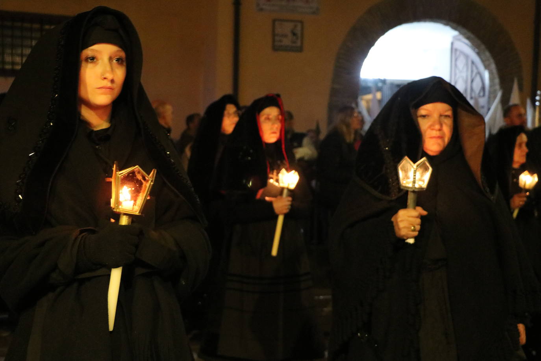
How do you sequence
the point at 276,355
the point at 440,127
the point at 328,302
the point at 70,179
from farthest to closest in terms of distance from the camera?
the point at 328,302
the point at 276,355
the point at 440,127
the point at 70,179

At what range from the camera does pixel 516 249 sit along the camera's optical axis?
150 inches

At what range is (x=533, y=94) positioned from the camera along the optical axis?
492 inches

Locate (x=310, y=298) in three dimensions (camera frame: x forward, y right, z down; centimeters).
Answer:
(566, 32, 97)

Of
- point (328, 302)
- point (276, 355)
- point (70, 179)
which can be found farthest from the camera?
point (328, 302)

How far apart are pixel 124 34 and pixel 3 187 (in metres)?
0.82

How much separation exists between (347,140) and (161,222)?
17.6ft

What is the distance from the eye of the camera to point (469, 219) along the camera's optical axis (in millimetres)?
3701

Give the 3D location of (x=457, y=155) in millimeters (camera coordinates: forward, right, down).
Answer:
(3900, 1056, -141)

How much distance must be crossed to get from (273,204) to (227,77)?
609 cm

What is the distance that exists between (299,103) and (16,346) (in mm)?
9088

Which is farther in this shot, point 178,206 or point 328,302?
point 328,302

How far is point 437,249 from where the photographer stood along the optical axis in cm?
362

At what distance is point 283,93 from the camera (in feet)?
36.9

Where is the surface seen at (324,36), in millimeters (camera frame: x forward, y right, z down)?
(11484, 894, -2401)

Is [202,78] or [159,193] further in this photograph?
[202,78]

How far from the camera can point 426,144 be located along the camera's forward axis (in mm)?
3887

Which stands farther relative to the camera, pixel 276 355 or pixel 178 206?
pixel 276 355

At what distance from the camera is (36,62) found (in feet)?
9.18

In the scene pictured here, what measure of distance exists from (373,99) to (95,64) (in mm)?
10648

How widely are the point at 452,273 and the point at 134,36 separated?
198 cm

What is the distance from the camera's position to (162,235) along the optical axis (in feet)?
8.98

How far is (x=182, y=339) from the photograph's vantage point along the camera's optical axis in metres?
2.76
